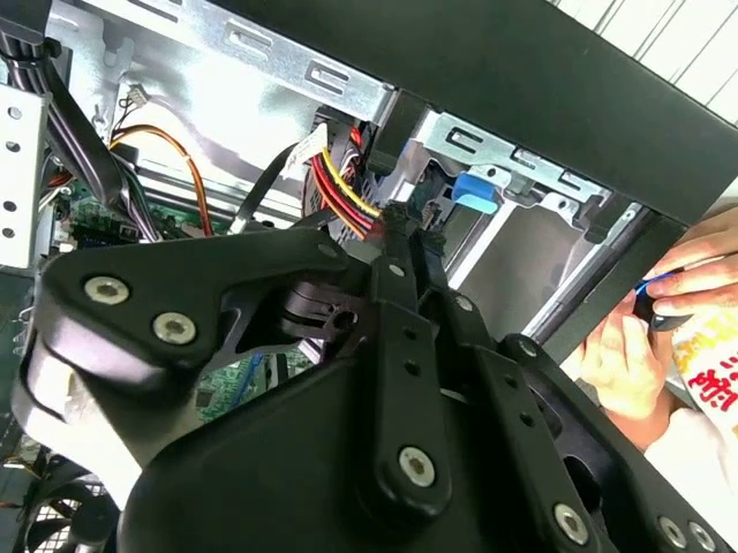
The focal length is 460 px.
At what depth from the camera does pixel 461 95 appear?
130mm

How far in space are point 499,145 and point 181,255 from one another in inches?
4.13

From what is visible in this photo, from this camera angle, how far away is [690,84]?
0.33 metres

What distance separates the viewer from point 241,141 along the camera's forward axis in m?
0.30

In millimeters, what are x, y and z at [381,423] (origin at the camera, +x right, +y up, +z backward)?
(2, -22, -68)

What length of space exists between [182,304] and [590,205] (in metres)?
0.15

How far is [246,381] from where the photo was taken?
0.41 m

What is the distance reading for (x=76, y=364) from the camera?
67 millimetres

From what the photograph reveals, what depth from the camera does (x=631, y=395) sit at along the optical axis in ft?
1.53

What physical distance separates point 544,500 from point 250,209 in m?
0.22

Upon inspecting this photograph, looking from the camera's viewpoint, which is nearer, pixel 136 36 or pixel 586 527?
pixel 586 527

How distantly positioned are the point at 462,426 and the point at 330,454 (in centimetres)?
2.9

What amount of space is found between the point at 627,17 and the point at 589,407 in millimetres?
299

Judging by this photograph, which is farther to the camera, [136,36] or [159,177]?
[159,177]

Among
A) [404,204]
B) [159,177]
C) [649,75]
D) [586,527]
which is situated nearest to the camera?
[586,527]

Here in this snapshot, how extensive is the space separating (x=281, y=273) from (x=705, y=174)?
15.8cm

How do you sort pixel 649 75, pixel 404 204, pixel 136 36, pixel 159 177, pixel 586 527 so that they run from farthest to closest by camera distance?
1. pixel 159 177
2. pixel 136 36
3. pixel 404 204
4. pixel 649 75
5. pixel 586 527

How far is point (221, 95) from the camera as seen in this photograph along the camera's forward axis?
0.914ft

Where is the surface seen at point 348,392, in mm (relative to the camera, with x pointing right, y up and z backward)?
(-3, -21, -82)

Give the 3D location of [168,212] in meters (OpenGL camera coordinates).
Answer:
(-0.133, 0.042, -0.307)

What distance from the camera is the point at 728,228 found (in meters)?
0.39

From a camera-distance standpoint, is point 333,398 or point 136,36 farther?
point 136,36

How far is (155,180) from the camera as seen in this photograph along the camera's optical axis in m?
0.30
